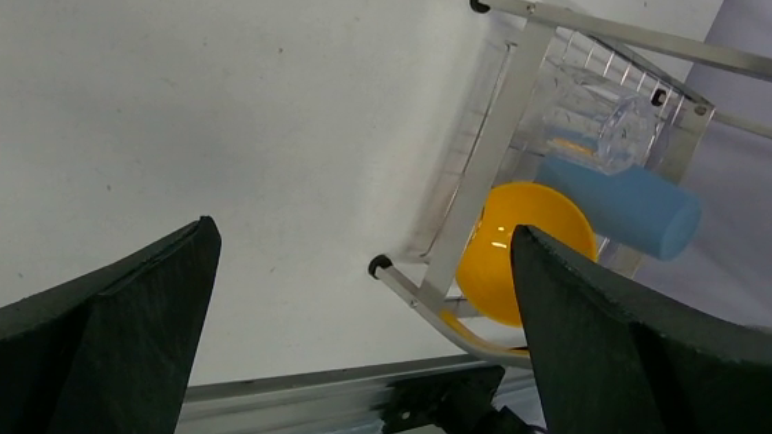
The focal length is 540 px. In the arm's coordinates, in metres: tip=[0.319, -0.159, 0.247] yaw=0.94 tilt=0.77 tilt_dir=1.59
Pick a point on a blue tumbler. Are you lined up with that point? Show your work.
Blue tumbler: pixel (632, 207)
Going straight down, the gripper lands at: (135, 60)
Offset right in the image ≈ 0.341 m
Offset up in the image ≈ -0.145 m
Image right, in the arm's axes = (cos(yaw), sin(yaw)) = (cos(0.94), sin(0.94)) = (0.590, 0.808)
Image up, in the arm's axes = (-sin(yaw), cos(yaw)) = (-0.808, 0.590)
Move = offset right × image right + offset up × image up = 0.341 × (0.590, 0.808) + (-0.145) × (-0.808, 0.590) = (0.318, 0.190) m
Target = tip + move = (0.319, -0.159) + (0.318, 0.190) = (0.637, 0.031) m
Length of the move = √(0.318² + 0.190²) = 0.370 m
Lined up (within 0.02 m)? 0.370 ≥ 0.02, so no
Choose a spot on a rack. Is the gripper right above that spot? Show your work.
Rack: pixel (489, 157)
Going straight down, the gripper lands at: (135, 60)
Offset right in the image ≈ 0.244 m
Offset up in the image ≈ -0.103 m
Image right, in the arm's axes = (cos(yaw), sin(yaw)) = (cos(0.94), sin(0.94)) = (0.590, 0.808)
Image up, in the arm's axes = (-sin(yaw), cos(yaw)) = (-0.808, 0.590)
Move = offset right × image right + offset up × image up = 0.244 × (0.590, 0.808) + (-0.103) × (-0.808, 0.590) = (0.227, 0.136) m
Target = tip + move = (0.319, -0.159) + (0.227, 0.136) = (0.546, -0.023) m
Length of the move = √(0.227² + 0.136²) = 0.265 m
Lined up (within 0.02 m)? 0.265 ≥ 0.02, so no
